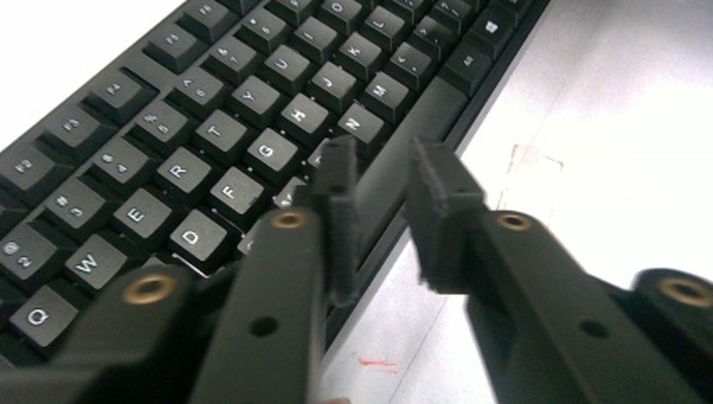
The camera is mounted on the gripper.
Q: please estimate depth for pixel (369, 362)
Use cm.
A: 12.7 cm from the camera.
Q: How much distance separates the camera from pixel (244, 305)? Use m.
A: Estimated at 0.057 m.
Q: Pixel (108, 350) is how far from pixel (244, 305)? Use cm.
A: About 1.8 cm, straight-line.
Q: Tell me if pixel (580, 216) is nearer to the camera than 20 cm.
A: Yes.
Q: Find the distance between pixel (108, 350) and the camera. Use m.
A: Roughly 0.049 m.
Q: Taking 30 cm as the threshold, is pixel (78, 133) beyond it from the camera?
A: No.
